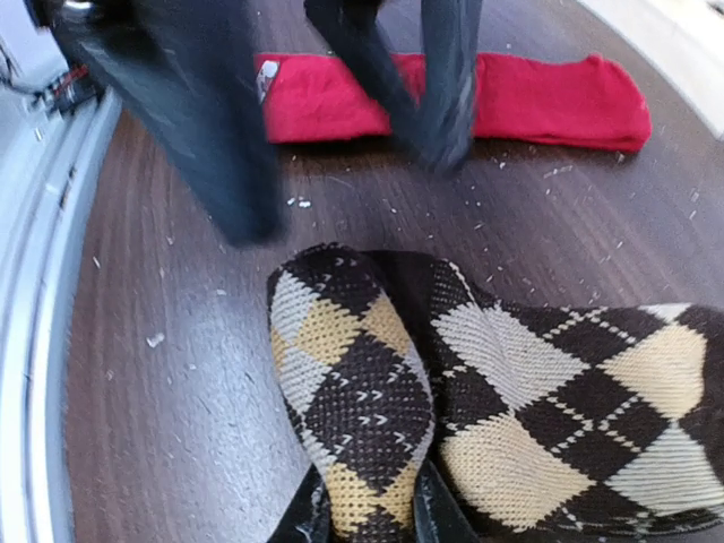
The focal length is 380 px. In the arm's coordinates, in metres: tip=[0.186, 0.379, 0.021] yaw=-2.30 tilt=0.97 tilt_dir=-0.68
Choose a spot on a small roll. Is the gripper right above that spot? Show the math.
Small roll: at (362, 385)
Going straight down, the gripper lands at: (373, 474)
Error right in the image ≈ 0.000 m
Error up in the image ≈ 0.018 m
Image right, in the arm's axes = (cos(yaw), sin(yaw)) = (cos(-2.30), sin(-2.30)) = (-0.666, -0.746)
Image up, in the arm's axes = (-sin(yaw), cos(yaw)) = (0.746, -0.666)
Move = error right × image right + error up × image up = 0.000 × (-0.666, -0.746) + 0.018 × (0.746, -0.666) = (0.013, -0.012) m
Goal = tip + move = (0.186, 0.379) + (0.013, -0.012) = (0.199, 0.367) m
Length of the move = √(0.013² + (-0.012)²) = 0.018 m
Lined up (within 0.02 m)? 0.018 < 0.02, so yes
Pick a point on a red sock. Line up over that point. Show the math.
Red sock: at (532, 102)
Going straight down, the gripper lands at: (373, 474)
Error right in the image ≈ 0.089 m
Error up in the image ≈ 0.165 m
Image right, in the arm's axes = (cos(yaw), sin(yaw)) = (cos(-2.30), sin(-2.30)) = (-0.666, -0.746)
Image up, in the arm's axes = (-sin(yaw), cos(yaw)) = (0.746, -0.666)
Move = error right × image right + error up × image up = 0.089 × (-0.666, -0.746) + 0.165 × (0.746, -0.666) = (0.064, -0.176) m
Goal = tip + move = (0.186, 0.379) + (0.064, -0.176) = (0.250, 0.203) m
Length of the move = √(0.064² + (-0.176)²) = 0.187 m
Lined up already (within 0.02 m)? 0.187 ≥ 0.02, so no
